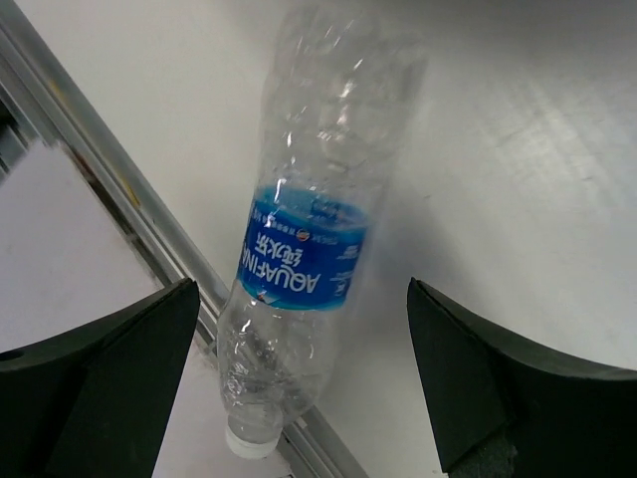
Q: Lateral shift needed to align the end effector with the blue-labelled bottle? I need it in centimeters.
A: 1.8cm right.
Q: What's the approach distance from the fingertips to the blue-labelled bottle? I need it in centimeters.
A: Approx. 10.5cm.
